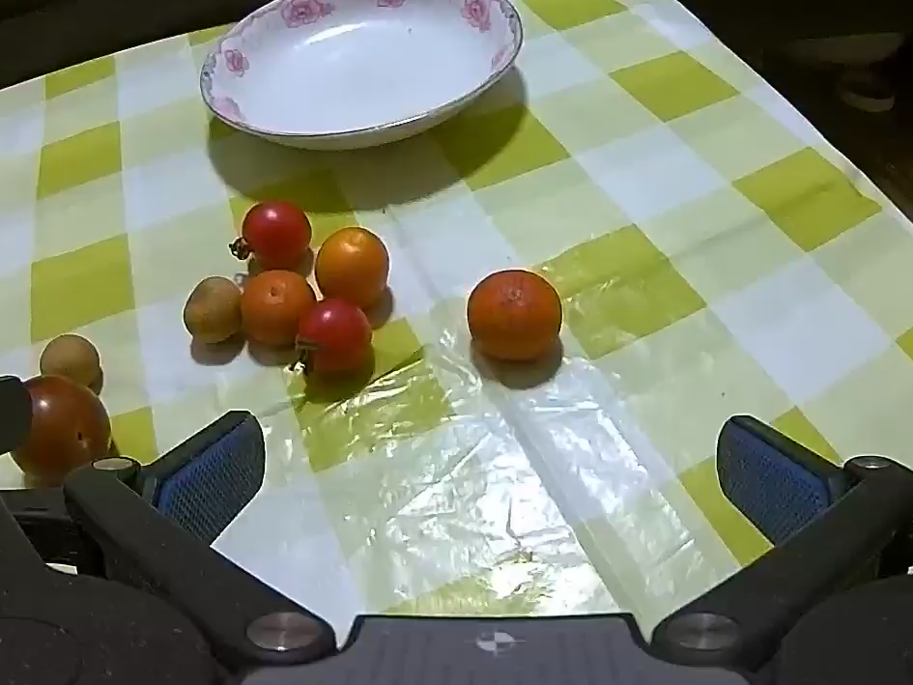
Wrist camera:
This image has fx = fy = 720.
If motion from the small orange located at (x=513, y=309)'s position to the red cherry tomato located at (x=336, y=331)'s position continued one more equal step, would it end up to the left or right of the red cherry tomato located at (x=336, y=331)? left
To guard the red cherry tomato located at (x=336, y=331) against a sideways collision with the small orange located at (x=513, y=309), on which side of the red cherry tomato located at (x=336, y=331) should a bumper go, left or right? right
